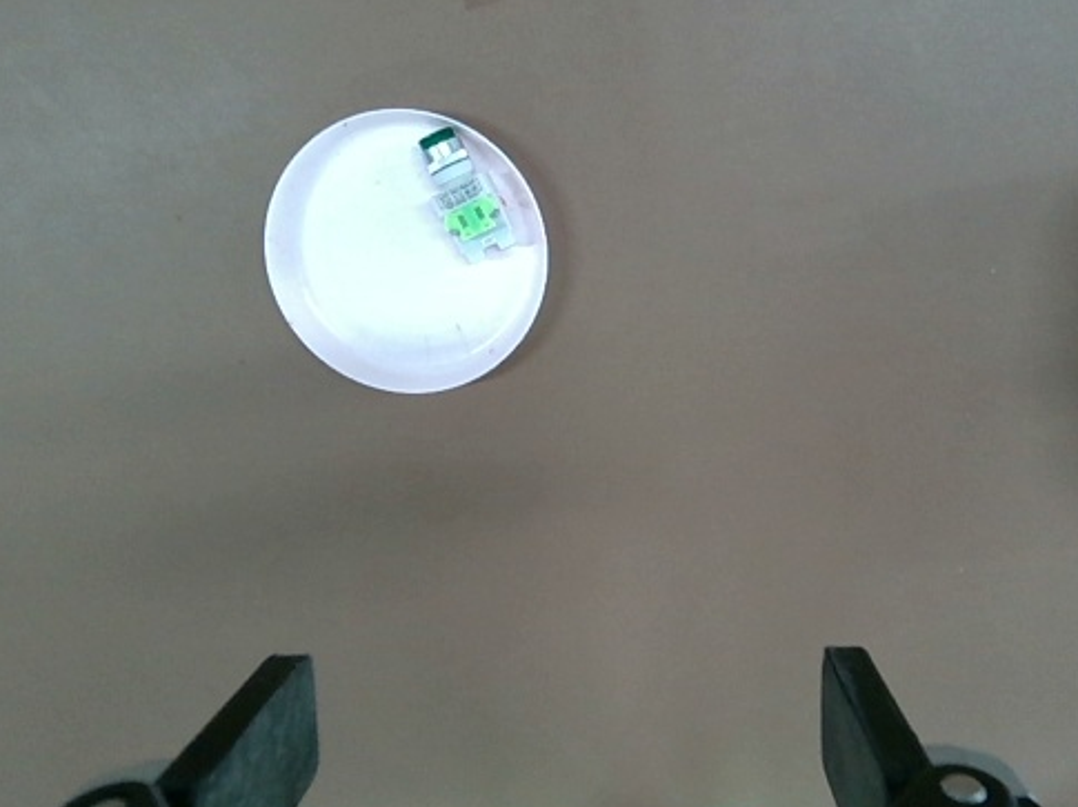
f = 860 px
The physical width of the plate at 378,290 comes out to 185 millimetres.
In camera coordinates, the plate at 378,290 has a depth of 578 millimetres.
